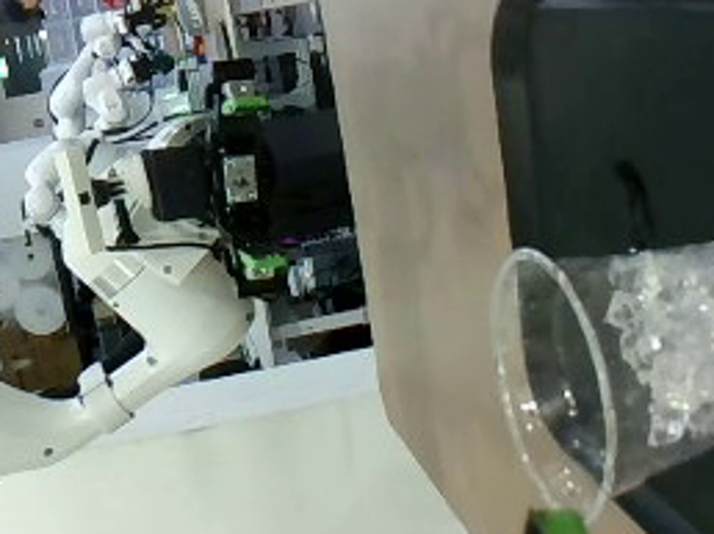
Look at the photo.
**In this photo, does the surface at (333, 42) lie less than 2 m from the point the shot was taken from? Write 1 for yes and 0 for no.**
1

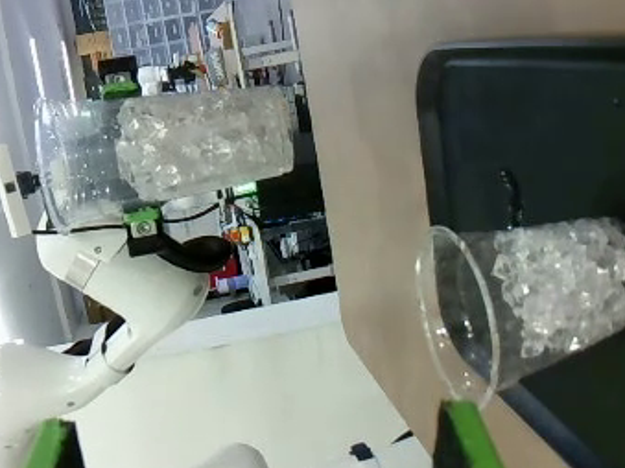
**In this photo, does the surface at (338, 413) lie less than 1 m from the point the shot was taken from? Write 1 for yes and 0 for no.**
0

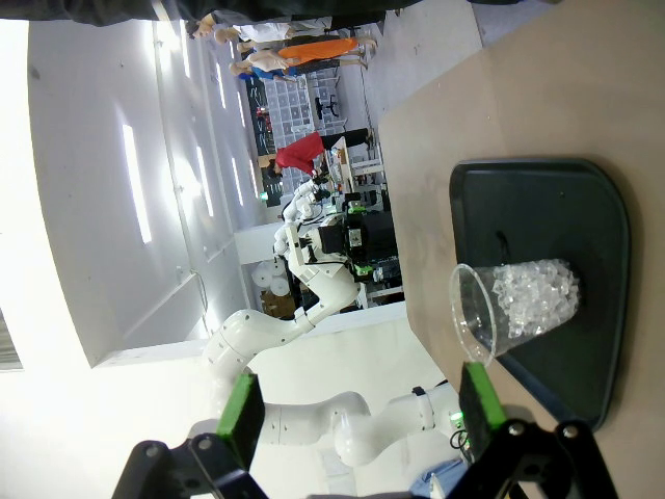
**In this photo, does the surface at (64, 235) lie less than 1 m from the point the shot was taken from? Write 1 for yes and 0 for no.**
0

